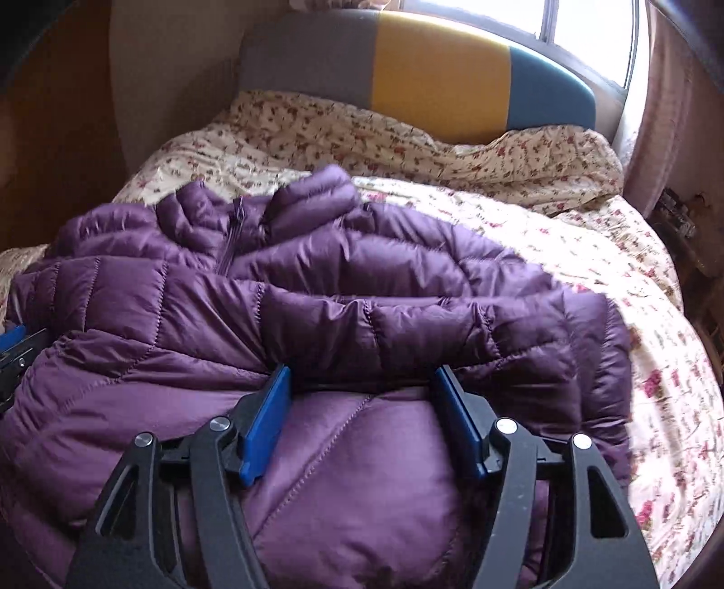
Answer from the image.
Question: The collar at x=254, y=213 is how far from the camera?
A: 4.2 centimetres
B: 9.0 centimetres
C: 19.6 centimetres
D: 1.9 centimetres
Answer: C

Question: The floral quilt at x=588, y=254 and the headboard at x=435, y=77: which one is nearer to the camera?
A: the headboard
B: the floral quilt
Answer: B

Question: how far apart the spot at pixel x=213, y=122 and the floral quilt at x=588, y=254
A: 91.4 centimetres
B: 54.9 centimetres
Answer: A

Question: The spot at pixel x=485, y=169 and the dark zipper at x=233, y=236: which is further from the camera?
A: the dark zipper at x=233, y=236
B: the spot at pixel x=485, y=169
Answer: B

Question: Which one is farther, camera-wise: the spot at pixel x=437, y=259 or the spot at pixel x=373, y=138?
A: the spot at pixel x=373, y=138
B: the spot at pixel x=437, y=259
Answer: A

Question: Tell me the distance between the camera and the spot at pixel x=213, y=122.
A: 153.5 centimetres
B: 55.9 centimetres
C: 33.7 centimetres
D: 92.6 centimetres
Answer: B

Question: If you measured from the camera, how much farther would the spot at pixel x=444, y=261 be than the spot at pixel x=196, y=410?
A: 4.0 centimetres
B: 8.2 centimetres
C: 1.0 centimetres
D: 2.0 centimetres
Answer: B

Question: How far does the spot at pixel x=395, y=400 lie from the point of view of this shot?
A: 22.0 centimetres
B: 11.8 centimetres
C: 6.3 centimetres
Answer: B

